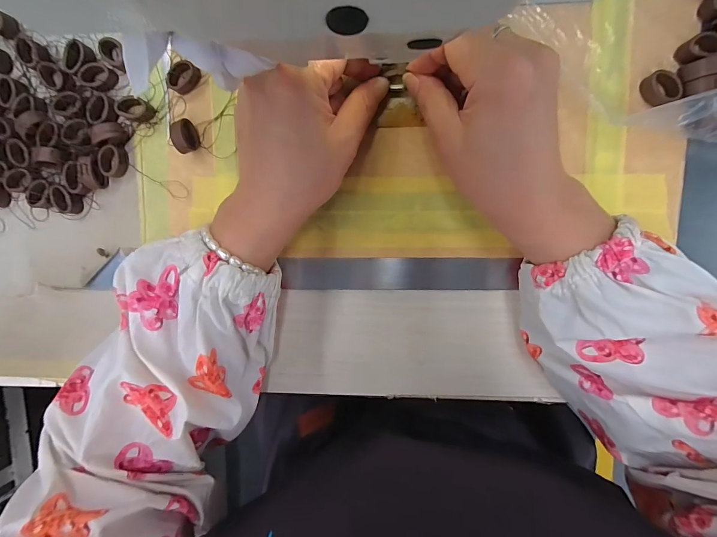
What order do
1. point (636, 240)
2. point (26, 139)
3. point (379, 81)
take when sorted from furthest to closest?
point (26, 139) → point (379, 81) → point (636, 240)

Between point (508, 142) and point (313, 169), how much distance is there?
96 millimetres

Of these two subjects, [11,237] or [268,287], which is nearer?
[268,287]

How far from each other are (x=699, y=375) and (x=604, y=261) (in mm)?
69

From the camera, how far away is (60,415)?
17.5 cm

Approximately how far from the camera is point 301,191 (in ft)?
0.582

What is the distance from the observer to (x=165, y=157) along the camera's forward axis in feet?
0.755

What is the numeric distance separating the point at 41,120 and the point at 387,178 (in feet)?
0.753

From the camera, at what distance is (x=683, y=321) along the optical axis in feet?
0.496

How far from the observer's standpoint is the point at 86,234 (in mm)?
238

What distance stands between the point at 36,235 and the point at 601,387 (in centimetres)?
37.6

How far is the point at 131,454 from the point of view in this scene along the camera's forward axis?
18.2 centimetres

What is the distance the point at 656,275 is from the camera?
16.0 cm

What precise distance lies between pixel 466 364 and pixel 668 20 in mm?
247

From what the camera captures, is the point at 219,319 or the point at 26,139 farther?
the point at 26,139

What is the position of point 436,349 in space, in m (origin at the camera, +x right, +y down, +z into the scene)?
(0.055, 0.057, 0.238)

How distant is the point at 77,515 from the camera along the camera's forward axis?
154 millimetres

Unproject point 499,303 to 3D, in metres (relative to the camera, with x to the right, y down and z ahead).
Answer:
(0.096, 0.024, 0.230)

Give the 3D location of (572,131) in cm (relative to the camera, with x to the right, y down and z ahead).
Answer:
(13.7, -8.8, 21.6)

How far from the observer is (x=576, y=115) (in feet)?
0.703

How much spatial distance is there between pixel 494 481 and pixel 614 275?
131 millimetres

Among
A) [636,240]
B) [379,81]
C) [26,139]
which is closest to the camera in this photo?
[636,240]
